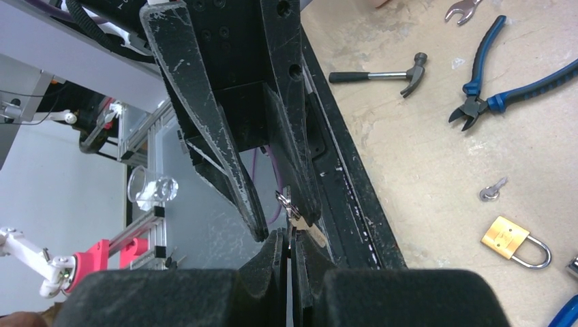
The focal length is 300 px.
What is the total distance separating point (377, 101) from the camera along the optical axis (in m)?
0.47

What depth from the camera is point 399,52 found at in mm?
462

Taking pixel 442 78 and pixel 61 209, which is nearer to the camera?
pixel 442 78

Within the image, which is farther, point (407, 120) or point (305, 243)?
point (407, 120)

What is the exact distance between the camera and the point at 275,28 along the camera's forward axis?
0.15 metres

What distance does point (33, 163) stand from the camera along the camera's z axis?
77.25 inches

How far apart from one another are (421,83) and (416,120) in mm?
57

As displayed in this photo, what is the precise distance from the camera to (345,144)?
1.586 ft

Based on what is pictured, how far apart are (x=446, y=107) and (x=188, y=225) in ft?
1.92

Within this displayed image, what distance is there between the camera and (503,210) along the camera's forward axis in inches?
12.92

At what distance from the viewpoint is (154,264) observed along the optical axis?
2.325 ft

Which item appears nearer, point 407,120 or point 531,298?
point 531,298

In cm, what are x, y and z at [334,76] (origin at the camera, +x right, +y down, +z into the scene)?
(7.0, -16.0, 52.1)

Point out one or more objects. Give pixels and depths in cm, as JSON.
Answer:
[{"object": "brass padlock", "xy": [508, 238], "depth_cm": 30.9}, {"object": "hammer", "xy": [385, 73], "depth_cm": 45.7}]

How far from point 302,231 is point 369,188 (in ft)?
1.12

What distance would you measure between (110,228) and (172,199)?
68.93 inches

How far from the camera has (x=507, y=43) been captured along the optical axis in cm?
36.8

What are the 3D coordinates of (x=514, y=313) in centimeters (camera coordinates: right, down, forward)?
(22.6, 14.9, 30.0)
